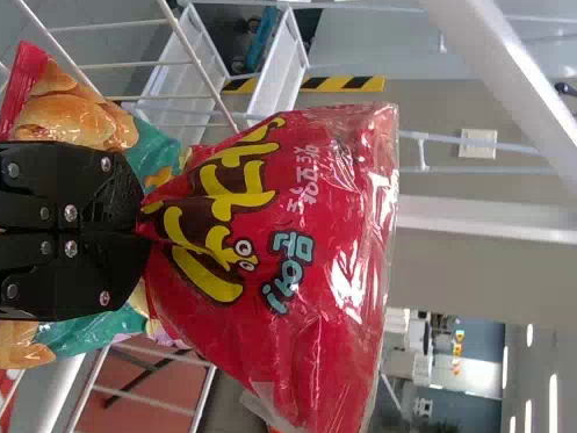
Please report the distance between the lens and the surface at (144, 105). Answer in a sentence. Answer: It's about 1.57 m away.
Tell me how far into the scene the surface at (471, 244) sits, measured from the camera. Answer in a sentence. Answer: The depth is 1.47 m.
Does the surface at (100, 74) sit beyond the 0.76 m mark from the camera? Answer: Yes
Find out if the surface at (474, 245) is farther than 0.9 m from the camera Answer: Yes
how far away is the surface at (367, 74) from the surface at (354, 48)
Tell me briefly. Answer: 0.18 m or so.
